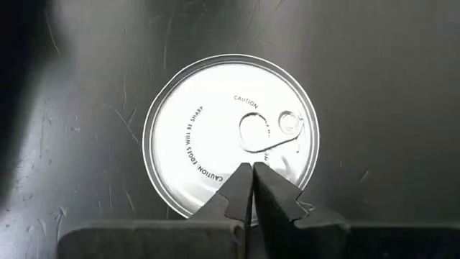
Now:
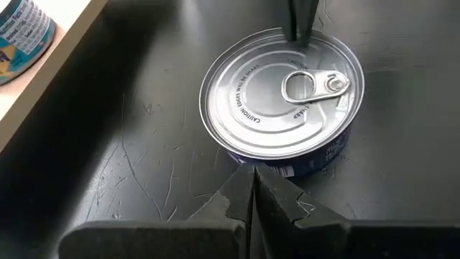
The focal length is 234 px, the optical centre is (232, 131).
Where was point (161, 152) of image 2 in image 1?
[106, 60]
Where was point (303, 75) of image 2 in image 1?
moved
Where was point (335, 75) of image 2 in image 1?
moved
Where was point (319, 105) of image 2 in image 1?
moved
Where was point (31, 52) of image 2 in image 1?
out of view
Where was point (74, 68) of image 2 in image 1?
out of view
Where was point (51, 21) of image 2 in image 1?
out of view
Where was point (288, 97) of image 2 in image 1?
moved
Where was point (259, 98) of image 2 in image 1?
moved
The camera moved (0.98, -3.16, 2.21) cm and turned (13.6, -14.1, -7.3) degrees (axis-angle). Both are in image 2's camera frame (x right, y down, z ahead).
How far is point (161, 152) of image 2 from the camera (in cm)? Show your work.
Match in image 1: (106, 60)
Lens distortion: small
Corrected for the turn = (106, 60) rotated by (-13.6, 14.1, 7.3) degrees = (182, 111)
Parallax in y = 111 - 152 = -41 px
Pixels from centre = 111 - 131 = -20 px
Depth = (focal length * move down - pixels from centre * move ahead) / parallax = (234 * (-3.16) - (-20) * 2.21) / (-41) = (-739.44 - (-44.2)) / (-41) = -695.24 / (-41) = 17.0 cm
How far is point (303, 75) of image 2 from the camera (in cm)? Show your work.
Match in image 1: it moved, so can't triangulate
Estimated depth ≈ 11.9 cm
